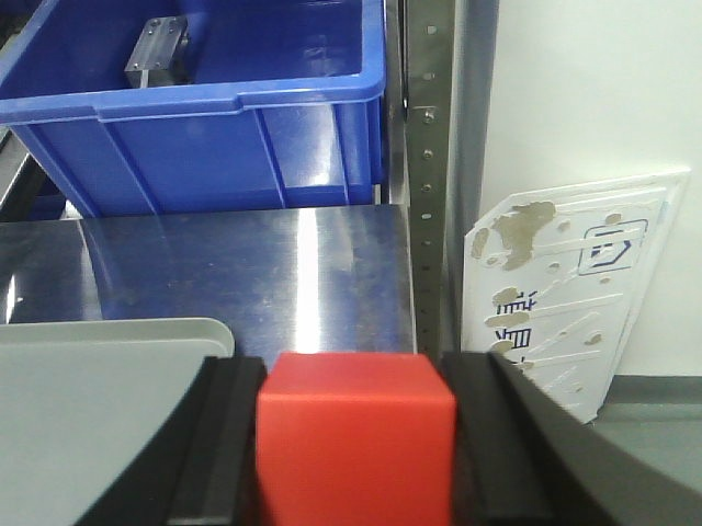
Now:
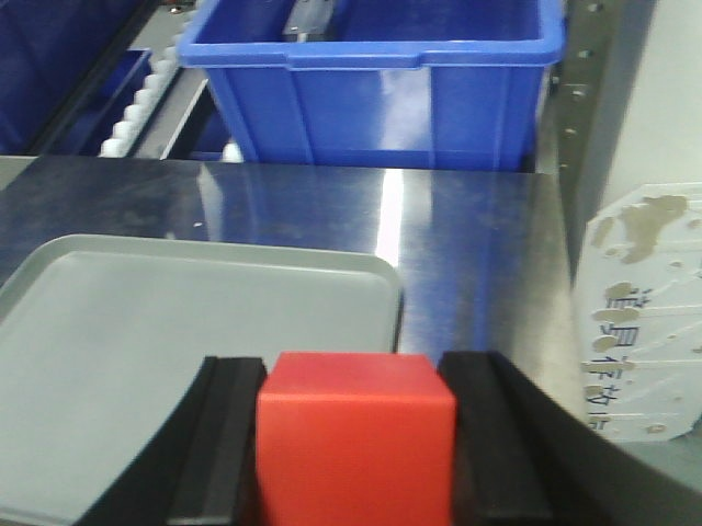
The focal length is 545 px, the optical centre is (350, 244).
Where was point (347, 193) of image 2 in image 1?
[191, 244]
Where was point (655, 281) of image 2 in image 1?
[538, 283]
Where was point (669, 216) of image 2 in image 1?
[540, 221]
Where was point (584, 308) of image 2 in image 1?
[476, 316]
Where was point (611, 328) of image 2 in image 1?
[505, 332]
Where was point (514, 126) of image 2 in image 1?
[356, 160]
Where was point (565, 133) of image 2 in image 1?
[424, 154]
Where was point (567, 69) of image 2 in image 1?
[415, 93]
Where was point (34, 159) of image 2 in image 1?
out of view
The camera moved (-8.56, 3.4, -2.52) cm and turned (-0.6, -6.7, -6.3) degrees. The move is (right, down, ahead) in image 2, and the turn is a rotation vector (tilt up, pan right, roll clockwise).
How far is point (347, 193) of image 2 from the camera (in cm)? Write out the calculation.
In image 1: (191, 244)
Lens distortion: small
Without the rotation = (191, 244) rotated by (0.6, 6.7, 6.3) degrees = (259, 225)
Parallax in x = 259 - 347 = -88 px
Pixels from centre = 259 - 350 = -91 px
Depth = (focal length * move right - pixels from centre * move ahead) / parallax = (545 * (-8.56) - (-91) * (-2.52)) / (-88) = (-4665.2 - 229.32) / (-88) = -4894.52 / (-88) = 55.6 cm
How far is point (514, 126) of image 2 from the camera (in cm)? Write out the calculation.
In image 1: (356, 160)
Lens distortion: small
Without the rotation = (356, 160) rotated by (0.6, 6.7, 6.3) degrees = (430, 158)
Parallax in x = 430 - 514 = -84 px
Pixels from centre = 430 - 350 = 80 px
Depth = (focal length * move right - pixels from centre * move ahead) / parallax = (545 * (-8.56) - 80 * (-2.52)) / (-84) = (-4665.2 - (-201.6)) / (-84) = -4463.6 / (-84) = 53.1 cm
